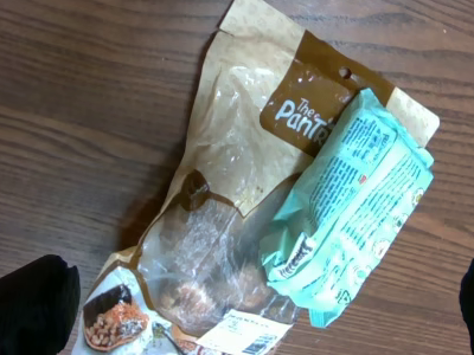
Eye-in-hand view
> On the screen, to get to the brown snack pouch, which vertical direction does the teal-green plastic packet need to take?
Up
> Assess: is the teal-green plastic packet too wide for a finger spread of 30 millimeters? Answer yes or no.
Yes
> In relation to the brown snack pouch, is the teal-green plastic packet right or left in the image?
Right
